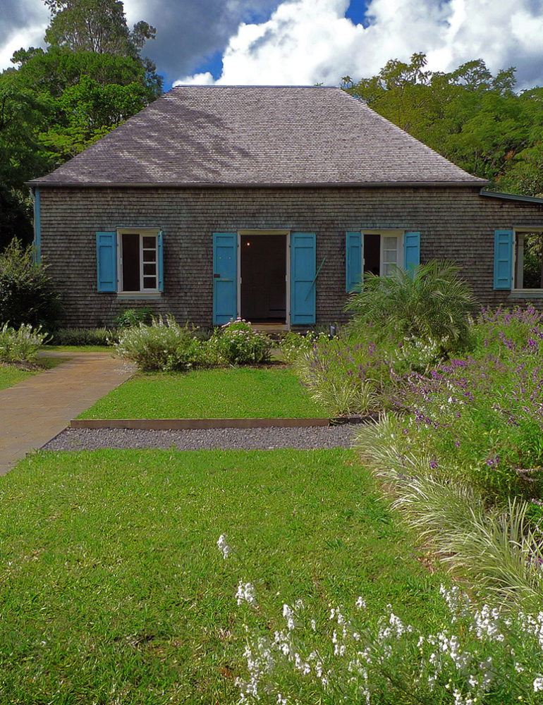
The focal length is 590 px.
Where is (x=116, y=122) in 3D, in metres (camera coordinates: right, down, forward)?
(-7.53, -11.20, 28.66)

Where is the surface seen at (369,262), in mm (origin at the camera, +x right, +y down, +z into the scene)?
(3144, -2874, 18828)

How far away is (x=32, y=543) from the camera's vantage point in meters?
3.10

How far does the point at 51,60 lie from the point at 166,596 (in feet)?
114

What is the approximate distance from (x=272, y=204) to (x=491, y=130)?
17051 mm

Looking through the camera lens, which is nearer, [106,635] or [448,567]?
[106,635]

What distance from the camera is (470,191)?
14.0 m

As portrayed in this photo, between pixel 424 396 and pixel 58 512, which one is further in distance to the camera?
pixel 424 396

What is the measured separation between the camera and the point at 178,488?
3953 millimetres

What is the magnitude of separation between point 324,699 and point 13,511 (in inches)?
96.3

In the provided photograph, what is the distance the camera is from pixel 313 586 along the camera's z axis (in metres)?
2.65

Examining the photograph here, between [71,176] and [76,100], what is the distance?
15783 mm

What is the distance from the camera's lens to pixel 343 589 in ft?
8.63

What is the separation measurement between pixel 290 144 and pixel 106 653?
14.6 metres

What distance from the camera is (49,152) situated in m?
23.1

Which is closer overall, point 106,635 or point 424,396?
point 106,635

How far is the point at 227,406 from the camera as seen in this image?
21.4 ft

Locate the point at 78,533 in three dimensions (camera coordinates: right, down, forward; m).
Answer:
(-1.05, 0.99, 3.22)

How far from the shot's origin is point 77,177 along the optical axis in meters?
13.9

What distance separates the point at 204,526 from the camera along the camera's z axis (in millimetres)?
3307

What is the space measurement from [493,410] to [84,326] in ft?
40.4

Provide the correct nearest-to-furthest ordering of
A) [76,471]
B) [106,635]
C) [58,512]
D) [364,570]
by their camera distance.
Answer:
[106,635] < [364,570] < [58,512] < [76,471]

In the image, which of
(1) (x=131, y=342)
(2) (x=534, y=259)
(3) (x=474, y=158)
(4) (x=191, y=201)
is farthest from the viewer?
(3) (x=474, y=158)
